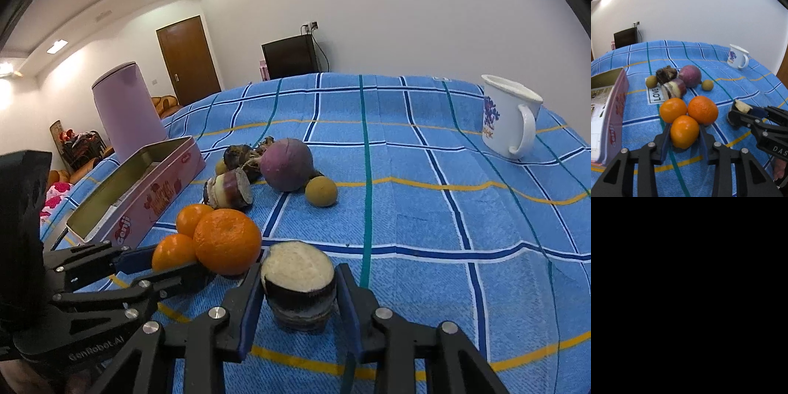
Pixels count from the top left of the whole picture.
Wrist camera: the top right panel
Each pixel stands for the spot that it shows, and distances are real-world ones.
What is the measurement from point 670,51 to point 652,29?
4.587ft

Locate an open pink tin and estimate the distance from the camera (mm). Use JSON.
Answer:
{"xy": [617, 106], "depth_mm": 115}

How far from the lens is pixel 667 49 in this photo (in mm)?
335

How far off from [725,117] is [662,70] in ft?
0.494

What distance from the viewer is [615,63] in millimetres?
249

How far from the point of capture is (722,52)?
1.379ft

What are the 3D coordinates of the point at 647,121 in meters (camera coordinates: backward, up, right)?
(-0.131, -0.035, -0.066)

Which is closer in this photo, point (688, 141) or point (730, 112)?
point (688, 141)

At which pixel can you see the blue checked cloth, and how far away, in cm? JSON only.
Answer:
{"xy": [748, 91], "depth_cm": 23.9}

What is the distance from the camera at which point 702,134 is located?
0.095m

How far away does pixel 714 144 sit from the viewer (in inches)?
2.94

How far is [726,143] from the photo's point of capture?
0.118m

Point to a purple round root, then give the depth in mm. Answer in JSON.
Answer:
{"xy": [691, 76], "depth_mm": 181}

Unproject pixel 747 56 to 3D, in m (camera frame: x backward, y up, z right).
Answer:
(-0.310, 0.180, 0.247)

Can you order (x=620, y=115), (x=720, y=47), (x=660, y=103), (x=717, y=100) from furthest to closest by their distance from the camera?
(x=720, y=47) → (x=717, y=100) → (x=660, y=103) → (x=620, y=115)

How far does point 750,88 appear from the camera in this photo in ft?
0.811

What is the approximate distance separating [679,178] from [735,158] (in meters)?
0.069

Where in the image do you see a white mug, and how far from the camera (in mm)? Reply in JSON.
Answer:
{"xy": [738, 57], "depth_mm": 333}

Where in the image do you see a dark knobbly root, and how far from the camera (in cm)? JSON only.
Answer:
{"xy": [666, 74], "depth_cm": 17.8}

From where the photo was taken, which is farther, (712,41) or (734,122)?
(712,41)

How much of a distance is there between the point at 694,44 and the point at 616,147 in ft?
1.473

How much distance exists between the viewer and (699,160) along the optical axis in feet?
0.323
